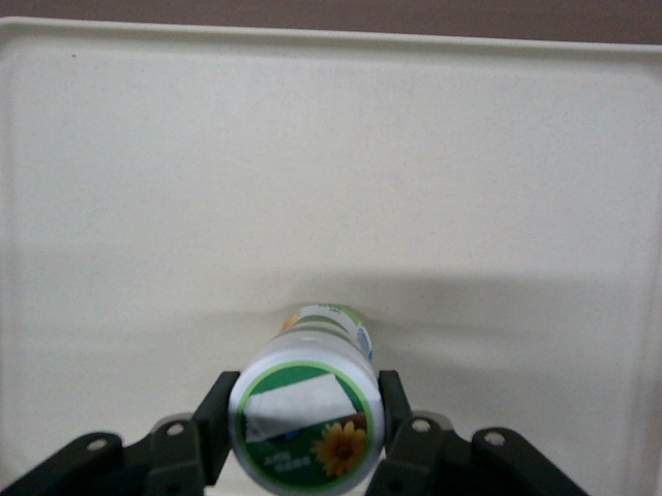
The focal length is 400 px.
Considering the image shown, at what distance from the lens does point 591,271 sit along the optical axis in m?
0.213

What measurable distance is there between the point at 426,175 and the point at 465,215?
0.030 meters

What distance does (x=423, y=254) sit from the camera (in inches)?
8.52

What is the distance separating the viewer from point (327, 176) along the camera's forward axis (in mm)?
214

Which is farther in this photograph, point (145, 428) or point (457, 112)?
point (145, 428)

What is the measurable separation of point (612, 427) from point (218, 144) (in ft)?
0.884

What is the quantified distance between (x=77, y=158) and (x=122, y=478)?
7.34 inches

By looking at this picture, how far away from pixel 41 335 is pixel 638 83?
0.354m

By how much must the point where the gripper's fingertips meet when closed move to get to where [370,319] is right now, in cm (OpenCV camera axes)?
(2.9, -1.4, 6.6)

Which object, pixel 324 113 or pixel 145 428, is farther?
pixel 145 428

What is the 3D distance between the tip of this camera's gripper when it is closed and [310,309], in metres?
0.056

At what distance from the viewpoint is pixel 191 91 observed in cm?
21.2

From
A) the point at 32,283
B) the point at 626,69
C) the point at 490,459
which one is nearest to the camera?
the point at 490,459

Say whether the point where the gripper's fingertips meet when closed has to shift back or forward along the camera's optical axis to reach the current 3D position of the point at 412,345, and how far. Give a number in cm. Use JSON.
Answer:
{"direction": "forward", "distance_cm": 6.7}

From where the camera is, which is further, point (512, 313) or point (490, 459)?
point (512, 313)

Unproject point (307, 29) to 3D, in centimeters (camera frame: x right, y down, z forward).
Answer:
(-1.5, -11.5, 20.7)

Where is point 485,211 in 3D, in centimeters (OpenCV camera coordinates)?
(8.0, -2.0, 21.3)

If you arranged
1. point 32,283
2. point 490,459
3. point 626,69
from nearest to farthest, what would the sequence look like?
point 490,459 → point 626,69 → point 32,283

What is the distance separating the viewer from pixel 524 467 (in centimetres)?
8.7

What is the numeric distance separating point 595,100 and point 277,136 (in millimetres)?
166

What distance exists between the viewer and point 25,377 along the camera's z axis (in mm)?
233

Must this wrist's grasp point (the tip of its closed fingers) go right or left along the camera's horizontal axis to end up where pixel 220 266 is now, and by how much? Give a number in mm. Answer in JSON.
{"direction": "left", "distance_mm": 54}

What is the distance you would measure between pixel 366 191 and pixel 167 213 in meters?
0.110

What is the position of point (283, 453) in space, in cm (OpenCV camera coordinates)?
(-1.7, 6.7, 13.0)

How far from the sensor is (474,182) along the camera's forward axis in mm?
211

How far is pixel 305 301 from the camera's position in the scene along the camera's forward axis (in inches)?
8.70

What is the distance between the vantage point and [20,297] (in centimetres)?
22.7
